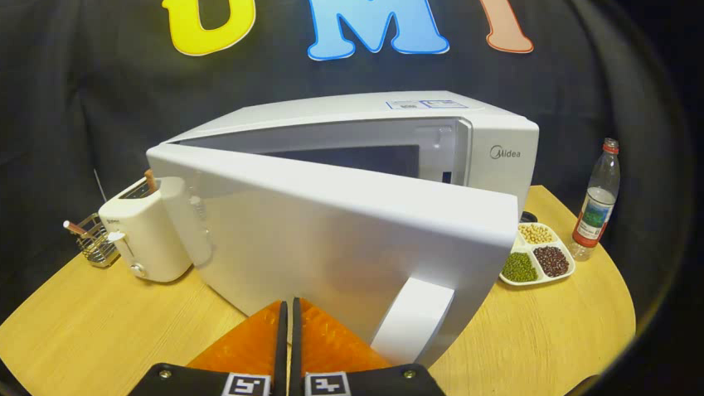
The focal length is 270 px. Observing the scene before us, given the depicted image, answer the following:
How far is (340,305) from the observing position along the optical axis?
0.482ft

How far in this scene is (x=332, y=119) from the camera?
0.213 m

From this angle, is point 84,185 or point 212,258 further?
point 84,185

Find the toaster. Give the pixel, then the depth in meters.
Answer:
(146, 235), 0.301 meters

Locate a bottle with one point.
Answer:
(596, 202)

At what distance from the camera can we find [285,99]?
60.6 cm

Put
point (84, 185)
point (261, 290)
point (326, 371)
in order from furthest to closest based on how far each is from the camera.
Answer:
point (84, 185)
point (261, 290)
point (326, 371)

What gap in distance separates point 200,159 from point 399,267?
6.22 inches

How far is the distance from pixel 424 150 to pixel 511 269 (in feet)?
0.841

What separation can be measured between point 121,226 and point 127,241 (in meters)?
0.032

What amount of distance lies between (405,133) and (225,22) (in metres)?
0.638

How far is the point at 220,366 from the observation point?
0.231 ft

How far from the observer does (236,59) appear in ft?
1.808

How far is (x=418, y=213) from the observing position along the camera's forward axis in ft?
0.328

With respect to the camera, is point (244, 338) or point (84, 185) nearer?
point (244, 338)

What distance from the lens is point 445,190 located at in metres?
0.112

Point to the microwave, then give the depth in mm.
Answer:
[484,143], 194 mm

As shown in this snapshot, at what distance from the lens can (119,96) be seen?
54.8 cm

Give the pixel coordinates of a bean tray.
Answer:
(535, 258)

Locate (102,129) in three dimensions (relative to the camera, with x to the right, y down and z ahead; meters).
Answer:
(-0.805, -0.269, 0.585)

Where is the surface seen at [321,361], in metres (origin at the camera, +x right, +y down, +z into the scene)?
(-0.008, 0.071, 0.085)
